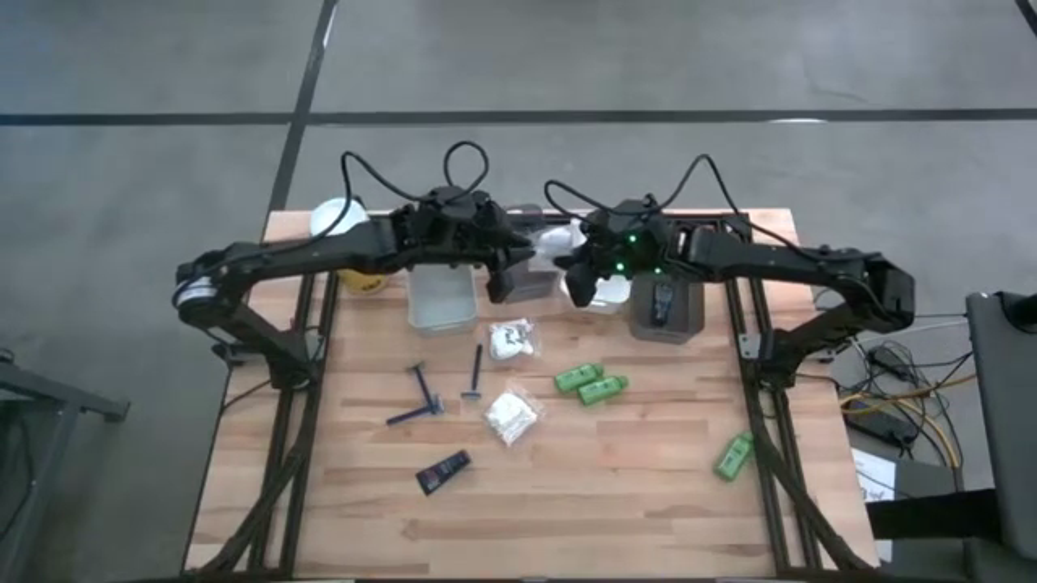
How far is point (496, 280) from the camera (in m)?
0.776
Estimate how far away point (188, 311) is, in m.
0.674
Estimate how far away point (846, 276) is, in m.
0.654
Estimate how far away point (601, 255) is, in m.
0.808
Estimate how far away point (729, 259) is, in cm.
71.0
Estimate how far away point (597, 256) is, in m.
0.815
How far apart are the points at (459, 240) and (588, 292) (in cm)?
21.3
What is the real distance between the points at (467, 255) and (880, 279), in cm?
57.5
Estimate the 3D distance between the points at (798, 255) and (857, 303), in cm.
9.7
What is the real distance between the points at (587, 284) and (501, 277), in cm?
13.2
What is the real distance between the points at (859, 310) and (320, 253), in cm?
72.0
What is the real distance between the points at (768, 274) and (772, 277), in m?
0.009
